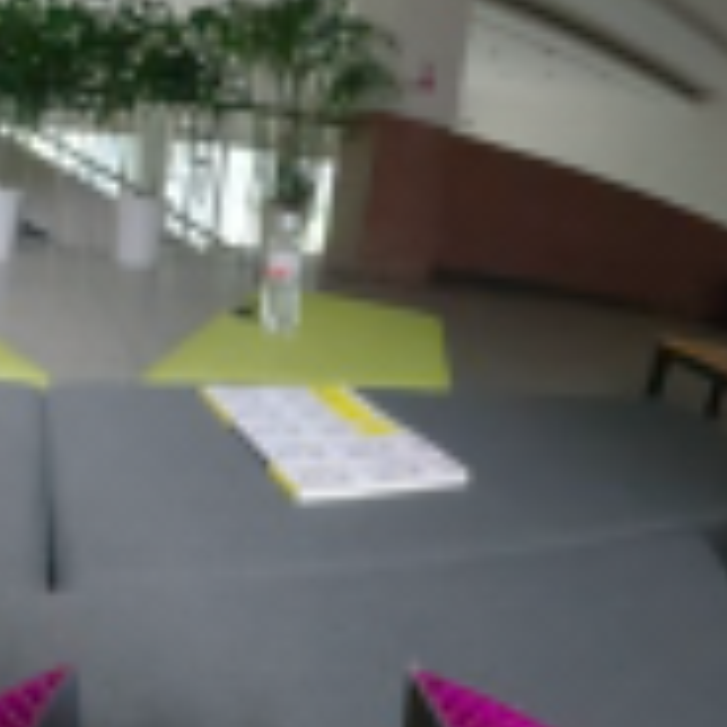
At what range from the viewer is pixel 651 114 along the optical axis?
858.8cm

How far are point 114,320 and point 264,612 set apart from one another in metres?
2.501

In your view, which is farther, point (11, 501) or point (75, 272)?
point (75, 272)

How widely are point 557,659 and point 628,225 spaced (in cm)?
645.6

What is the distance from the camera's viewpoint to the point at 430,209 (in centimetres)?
493.8

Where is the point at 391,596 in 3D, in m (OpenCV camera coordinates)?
(0.028, 0.197, 0.569)

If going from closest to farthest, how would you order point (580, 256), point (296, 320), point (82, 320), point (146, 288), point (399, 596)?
1. point (399, 596)
2. point (296, 320)
3. point (82, 320)
4. point (146, 288)
5. point (580, 256)

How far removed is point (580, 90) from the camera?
8766 millimetres

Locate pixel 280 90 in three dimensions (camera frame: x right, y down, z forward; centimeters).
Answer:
(-48.7, -179.5, 427.2)

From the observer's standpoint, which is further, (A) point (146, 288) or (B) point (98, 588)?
(A) point (146, 288)

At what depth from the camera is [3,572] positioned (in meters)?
0.474

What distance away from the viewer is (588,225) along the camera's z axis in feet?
19.790

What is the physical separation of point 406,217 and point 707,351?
2.670 metres

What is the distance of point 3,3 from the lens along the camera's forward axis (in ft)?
9.989

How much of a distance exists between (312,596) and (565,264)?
592.6 cm

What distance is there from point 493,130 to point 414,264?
490.0cm

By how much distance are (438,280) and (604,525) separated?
4784mm

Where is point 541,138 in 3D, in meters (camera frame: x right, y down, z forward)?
(2.518, -3.084, 8.956)

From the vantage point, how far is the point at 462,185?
5265 millimetres

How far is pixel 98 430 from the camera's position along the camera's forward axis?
2.553 ft

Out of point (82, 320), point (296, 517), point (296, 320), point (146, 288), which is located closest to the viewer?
point (296, 517)

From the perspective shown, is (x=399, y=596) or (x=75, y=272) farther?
(x=75, y=272)

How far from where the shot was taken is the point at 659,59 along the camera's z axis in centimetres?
719.1
